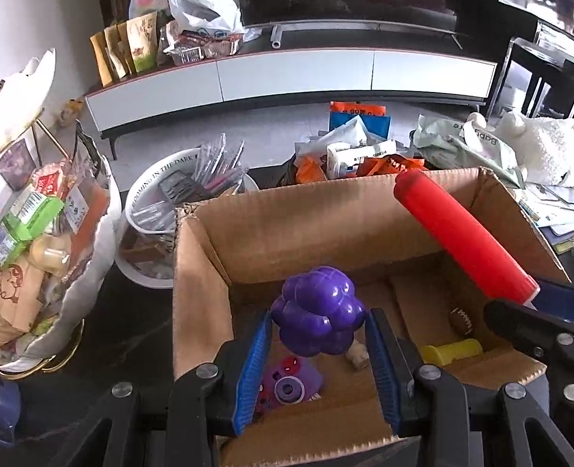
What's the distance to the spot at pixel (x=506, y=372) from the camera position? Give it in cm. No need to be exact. 11 centimeters
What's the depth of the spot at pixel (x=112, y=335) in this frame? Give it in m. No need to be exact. 0.28 meters
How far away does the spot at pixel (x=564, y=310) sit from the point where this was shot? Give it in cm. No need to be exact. 9 centimeters
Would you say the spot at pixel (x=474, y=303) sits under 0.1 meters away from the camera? no
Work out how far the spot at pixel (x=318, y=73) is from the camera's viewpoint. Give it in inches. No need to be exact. 43 inches
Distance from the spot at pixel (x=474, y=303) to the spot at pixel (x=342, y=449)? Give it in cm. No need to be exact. 21 centimeters
